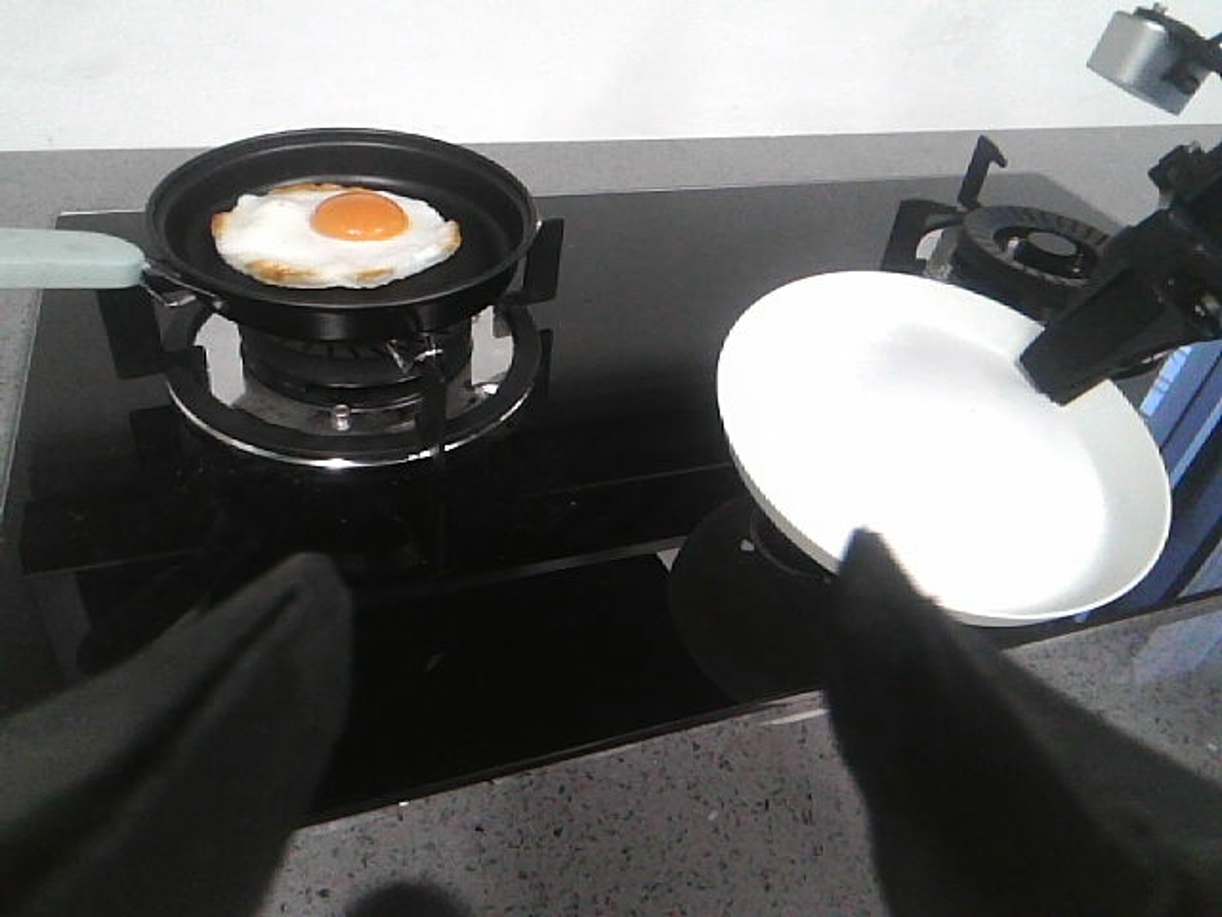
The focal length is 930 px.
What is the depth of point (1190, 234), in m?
0.36
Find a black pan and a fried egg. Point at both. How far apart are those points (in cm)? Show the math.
Black pan: pixel (489, 213), depth ≈ 45.2 cm
Fried egg: pixel (338, 230), depth ≈ 42.2 cm
Difference across the image ≈ 6.5 cm
Depth difference = 45.2 − 42.2 = 3.0 cm
Distance = √(difference across the image² + depth difference²) = √(6.5² + 3.0²) = 7.2 cm
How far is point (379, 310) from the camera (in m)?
0.36
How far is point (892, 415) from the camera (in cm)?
38.8
